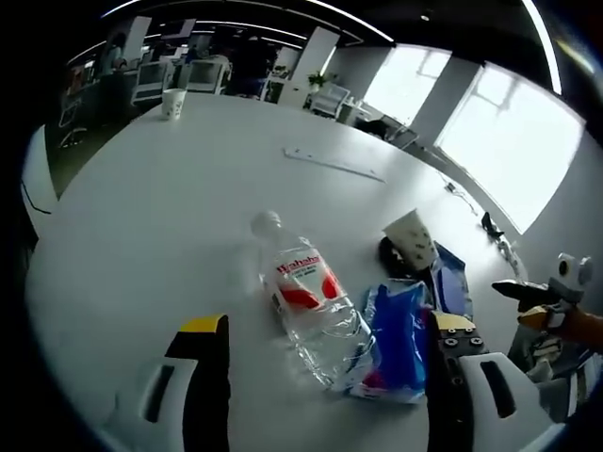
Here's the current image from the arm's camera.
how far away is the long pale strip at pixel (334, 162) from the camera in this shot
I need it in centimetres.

~48.2 centimetres

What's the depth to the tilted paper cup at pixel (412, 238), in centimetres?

~25.8 centimetres

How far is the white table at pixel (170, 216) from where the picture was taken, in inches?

~7.4 inches

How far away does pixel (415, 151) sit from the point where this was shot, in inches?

~87.3 inches

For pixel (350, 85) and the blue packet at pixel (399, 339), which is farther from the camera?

pixel (350, 85)

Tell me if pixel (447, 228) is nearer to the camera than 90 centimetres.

yes

